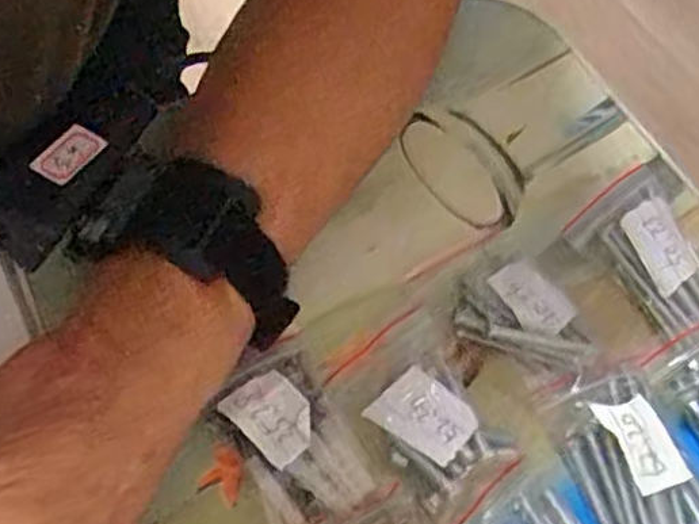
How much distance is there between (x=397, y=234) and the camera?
32.3 centimetres

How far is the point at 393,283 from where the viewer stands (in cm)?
31.1

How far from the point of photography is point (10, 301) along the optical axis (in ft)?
0.981

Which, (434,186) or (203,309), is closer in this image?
(203,309)

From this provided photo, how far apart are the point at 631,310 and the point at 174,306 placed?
166 millimetres

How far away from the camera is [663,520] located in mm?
267

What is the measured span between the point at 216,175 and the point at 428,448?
0.380ft

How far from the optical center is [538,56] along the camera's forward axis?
1.202 ft

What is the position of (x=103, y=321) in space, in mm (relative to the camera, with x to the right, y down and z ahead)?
(-76, 18, 253)

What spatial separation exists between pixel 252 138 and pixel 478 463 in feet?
0.434

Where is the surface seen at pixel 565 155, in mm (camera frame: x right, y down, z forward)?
(91, -45, 345)

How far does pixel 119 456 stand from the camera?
0.748 feet

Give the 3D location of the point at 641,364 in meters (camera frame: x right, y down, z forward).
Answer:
(0.104, 0.037, 0.292)

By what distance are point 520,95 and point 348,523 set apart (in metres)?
0.198

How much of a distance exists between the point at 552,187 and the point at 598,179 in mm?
19

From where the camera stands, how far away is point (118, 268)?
0.881 ft

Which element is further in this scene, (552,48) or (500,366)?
(552,48)

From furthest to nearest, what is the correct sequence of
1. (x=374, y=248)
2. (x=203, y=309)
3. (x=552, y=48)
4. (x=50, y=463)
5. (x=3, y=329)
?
(x=552, y=48)
(x=374, y=248)
(x=3, y=329)
(x=203, y=309)
(x=50, y=463)

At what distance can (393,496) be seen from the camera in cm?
27.0

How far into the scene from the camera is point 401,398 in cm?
27.9

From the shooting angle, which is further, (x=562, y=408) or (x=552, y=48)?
(x=552, y=48)

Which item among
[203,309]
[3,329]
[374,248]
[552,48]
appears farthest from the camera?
[552,48]

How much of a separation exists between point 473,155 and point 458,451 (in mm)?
131
